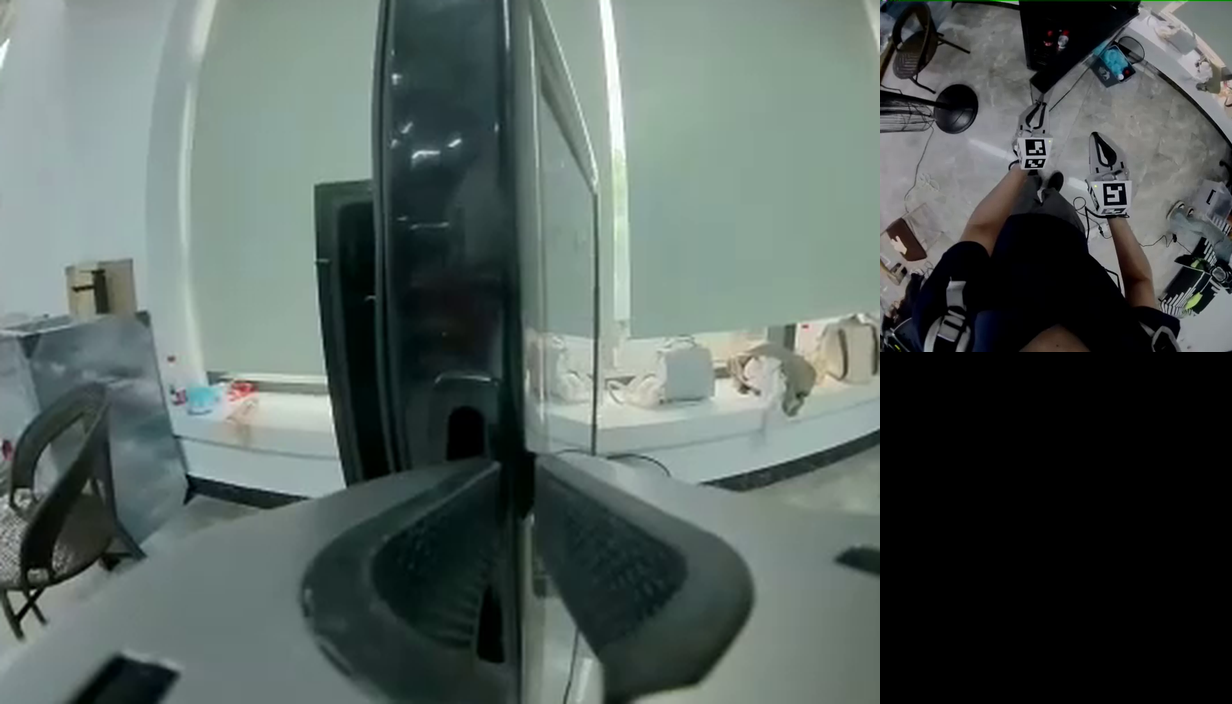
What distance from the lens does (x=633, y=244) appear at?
1.06m

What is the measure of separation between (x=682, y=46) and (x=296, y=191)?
161.8 cm

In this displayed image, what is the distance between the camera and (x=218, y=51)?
43.51 inches

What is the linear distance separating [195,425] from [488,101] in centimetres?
162.7

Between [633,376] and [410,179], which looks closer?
[410,179]

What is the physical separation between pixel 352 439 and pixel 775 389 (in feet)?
4.52

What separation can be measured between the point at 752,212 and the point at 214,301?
89.00 inches

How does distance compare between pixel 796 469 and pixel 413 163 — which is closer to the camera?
pixel 413 163

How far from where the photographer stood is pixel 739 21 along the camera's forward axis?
68.5 centimetres

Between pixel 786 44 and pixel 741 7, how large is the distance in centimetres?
27.8

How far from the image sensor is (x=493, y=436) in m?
0.11

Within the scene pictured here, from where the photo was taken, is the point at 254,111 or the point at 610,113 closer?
the point at 610,113

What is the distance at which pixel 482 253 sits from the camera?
0.330ft

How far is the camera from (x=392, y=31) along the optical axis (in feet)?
0.29

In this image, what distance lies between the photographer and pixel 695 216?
98.7cm

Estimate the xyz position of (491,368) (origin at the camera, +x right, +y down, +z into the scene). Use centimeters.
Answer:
(1.6, 0.5, 10.7)

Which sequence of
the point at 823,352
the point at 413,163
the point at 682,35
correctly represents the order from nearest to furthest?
the point at 413,163, the point at 682,35, the point at 823,352

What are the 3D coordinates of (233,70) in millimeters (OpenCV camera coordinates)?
(-961, -1141, 1121)

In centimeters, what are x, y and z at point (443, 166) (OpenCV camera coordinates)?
(0.0, -5.6, 9.7)

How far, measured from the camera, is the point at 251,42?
3.528 feet

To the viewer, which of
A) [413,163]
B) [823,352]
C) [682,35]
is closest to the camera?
[413,163]

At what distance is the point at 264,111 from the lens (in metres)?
1.15

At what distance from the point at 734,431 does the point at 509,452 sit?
54.10 inches
